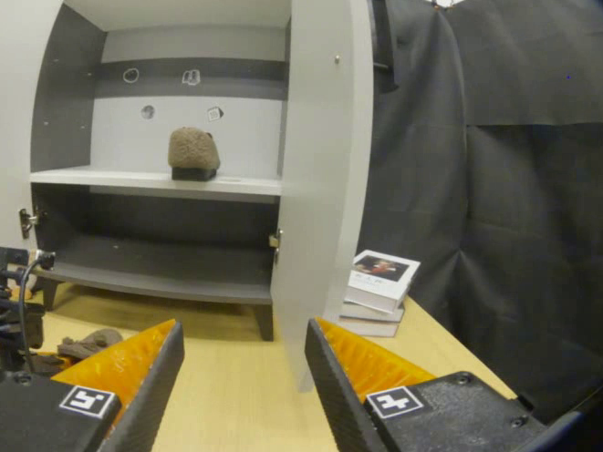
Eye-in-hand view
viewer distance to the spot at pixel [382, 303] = 56.2 cm.
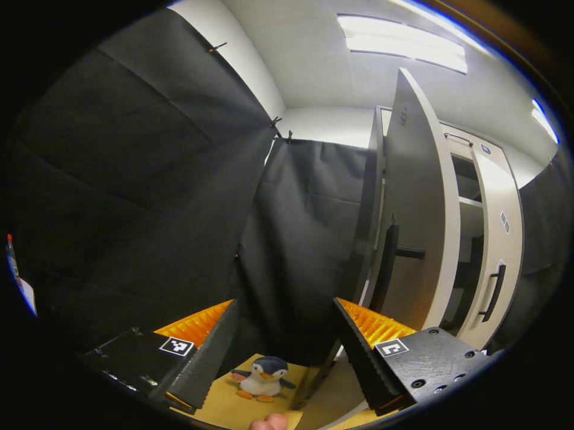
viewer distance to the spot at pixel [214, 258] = 69.1 cm.
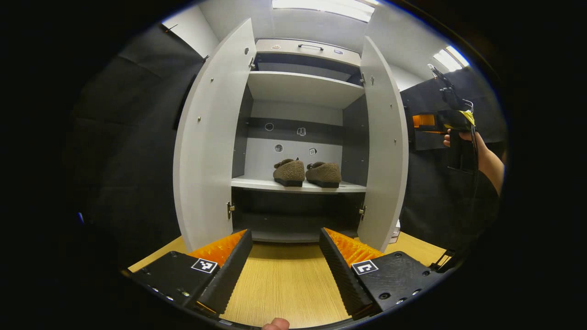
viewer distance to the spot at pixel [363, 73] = 41.9 cm.
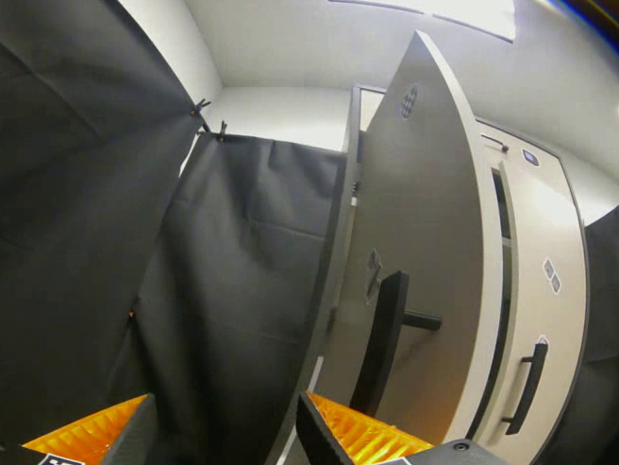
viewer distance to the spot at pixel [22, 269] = 34.0 cm.
